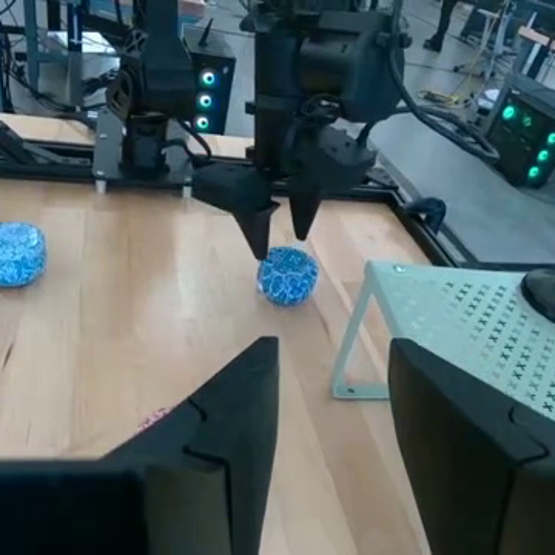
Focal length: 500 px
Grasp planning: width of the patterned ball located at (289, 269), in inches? Best guess: 2.4 in.
